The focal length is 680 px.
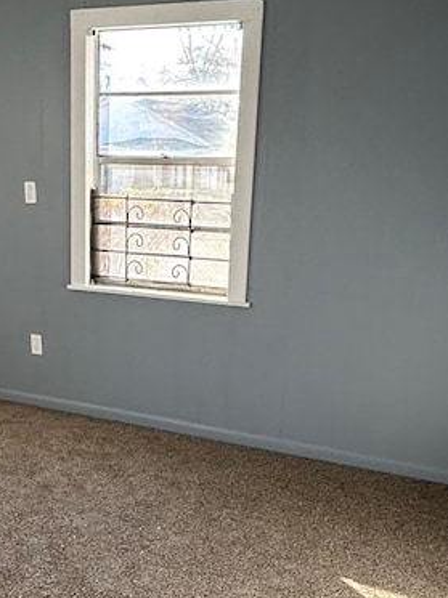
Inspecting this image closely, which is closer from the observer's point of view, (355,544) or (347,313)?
(355,544)

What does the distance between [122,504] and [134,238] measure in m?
1.43

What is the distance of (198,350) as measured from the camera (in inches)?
142

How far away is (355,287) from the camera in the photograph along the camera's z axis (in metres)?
3.30

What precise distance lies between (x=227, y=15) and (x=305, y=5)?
0.36m

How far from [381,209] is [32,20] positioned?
204cm

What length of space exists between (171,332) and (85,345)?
534 mm

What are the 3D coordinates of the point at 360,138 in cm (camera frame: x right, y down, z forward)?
(60, -72, 318)

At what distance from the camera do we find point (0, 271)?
3.86m

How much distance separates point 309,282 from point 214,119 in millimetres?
924

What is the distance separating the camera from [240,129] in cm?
329

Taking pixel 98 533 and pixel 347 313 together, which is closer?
pixel 98 533

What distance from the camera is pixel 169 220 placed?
3564 millimetres

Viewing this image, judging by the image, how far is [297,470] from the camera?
335 centimetres

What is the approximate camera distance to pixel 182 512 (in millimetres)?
2881

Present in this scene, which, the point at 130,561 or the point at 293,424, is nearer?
the point at 130,561

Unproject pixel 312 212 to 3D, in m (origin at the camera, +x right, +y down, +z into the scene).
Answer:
(0.40, -0.40, 3.30)

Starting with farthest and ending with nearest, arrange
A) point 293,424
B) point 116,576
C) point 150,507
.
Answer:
point 293,424, point 150,507, point 116,576

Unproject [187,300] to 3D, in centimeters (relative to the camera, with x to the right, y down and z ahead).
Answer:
(-20, 1, 354)

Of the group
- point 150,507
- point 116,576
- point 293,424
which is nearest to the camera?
point 116,576

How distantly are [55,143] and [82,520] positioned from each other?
1981mm

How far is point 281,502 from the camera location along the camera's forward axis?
3022mm

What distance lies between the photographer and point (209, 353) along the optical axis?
358 centimetres
